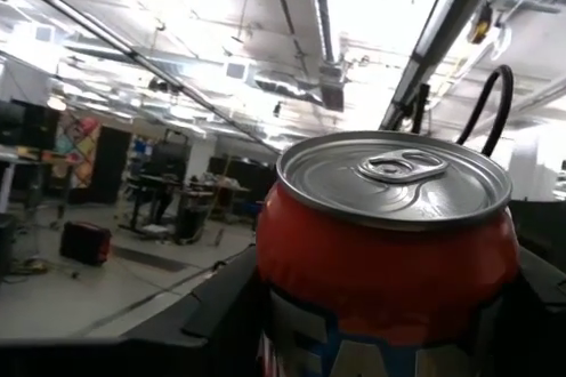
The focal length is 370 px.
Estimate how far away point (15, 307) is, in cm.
272.0
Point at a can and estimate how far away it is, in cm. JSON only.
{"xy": [387, 247], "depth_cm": 7.2}
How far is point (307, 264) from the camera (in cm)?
7.4
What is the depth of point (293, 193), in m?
0.080
